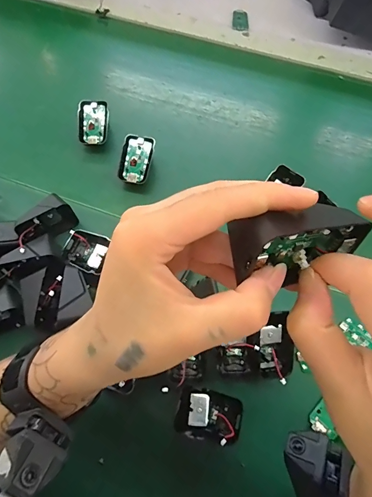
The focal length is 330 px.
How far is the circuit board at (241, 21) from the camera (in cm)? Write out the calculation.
Edge pixels: (240, 10), (240, 31)
Actual size ~ 4.3 cm
Size in the image = 31 - 10 = 21 px
Depth = focal length * actual size / size in the image = 330 * 4.3 / 21 = 67.6 cm
